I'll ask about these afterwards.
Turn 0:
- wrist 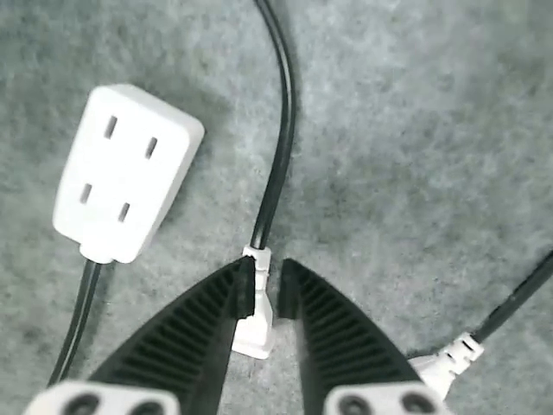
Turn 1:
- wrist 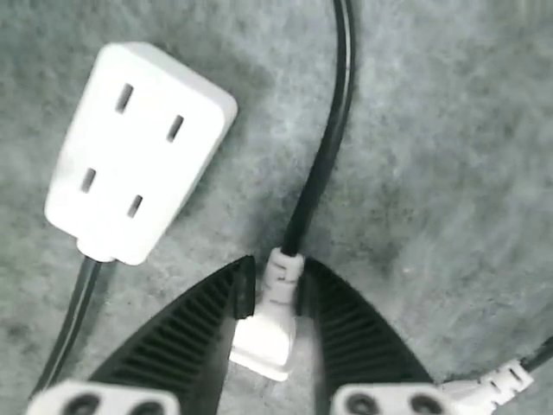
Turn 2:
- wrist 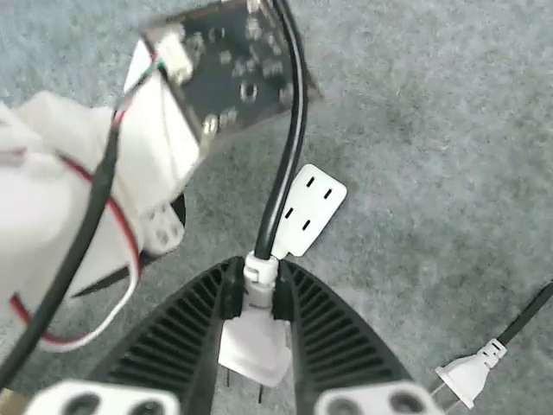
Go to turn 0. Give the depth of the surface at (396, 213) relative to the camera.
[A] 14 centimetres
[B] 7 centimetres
A
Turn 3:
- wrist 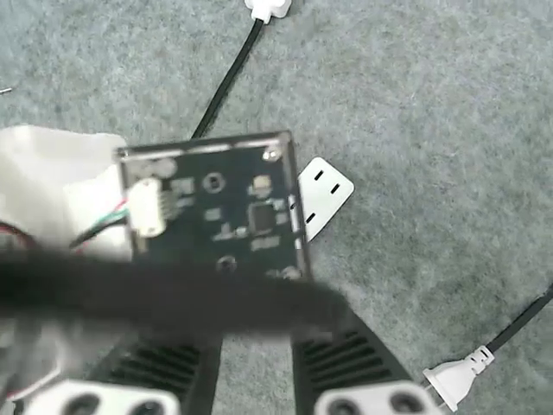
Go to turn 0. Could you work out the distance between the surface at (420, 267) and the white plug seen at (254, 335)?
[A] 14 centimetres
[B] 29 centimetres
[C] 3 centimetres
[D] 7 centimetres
D
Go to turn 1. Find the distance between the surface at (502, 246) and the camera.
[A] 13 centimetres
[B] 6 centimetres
A
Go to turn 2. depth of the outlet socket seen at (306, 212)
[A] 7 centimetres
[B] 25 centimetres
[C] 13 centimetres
B
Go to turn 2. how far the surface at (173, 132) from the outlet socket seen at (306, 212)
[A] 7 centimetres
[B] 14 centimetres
B
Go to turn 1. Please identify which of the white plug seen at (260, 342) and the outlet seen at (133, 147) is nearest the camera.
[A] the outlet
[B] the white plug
A
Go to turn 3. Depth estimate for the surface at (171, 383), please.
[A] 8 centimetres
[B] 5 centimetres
A
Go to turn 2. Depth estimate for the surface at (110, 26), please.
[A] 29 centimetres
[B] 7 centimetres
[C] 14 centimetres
A
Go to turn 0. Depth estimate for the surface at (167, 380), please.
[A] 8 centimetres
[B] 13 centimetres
A
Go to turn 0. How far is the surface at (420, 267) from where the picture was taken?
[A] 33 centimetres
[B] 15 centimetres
B
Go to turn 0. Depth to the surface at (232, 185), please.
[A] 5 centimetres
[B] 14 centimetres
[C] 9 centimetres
B
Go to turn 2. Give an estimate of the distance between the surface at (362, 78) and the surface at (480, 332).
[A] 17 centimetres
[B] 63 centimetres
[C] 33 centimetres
A
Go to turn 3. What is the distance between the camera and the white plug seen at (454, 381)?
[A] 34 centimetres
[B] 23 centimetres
B
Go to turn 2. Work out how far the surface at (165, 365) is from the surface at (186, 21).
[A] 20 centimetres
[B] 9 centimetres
B
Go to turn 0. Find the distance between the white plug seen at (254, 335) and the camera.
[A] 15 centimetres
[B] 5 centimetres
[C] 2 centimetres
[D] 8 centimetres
A
